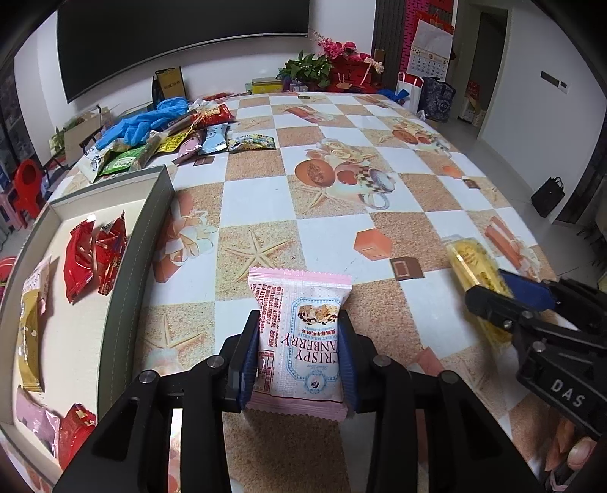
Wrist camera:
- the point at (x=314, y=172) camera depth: 22.8 cm
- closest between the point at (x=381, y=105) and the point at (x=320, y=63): the point at (x=381, y=105)
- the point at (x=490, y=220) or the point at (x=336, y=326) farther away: the point at (x=490, y=220)
